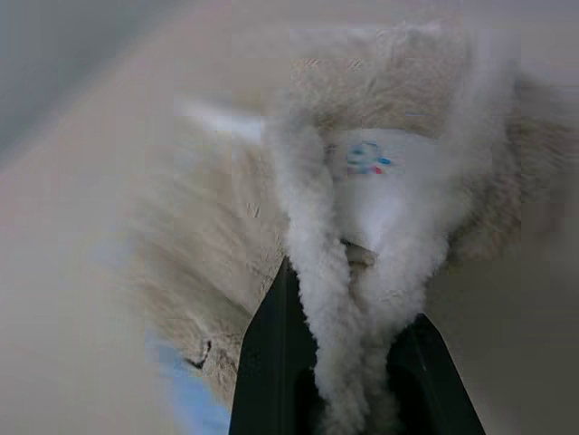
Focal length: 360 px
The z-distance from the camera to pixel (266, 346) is 2.4 in.
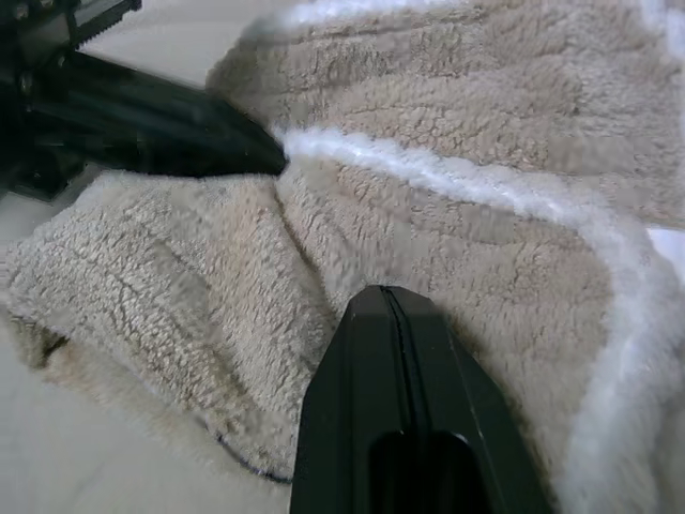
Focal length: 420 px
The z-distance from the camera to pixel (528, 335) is 3.2 in.
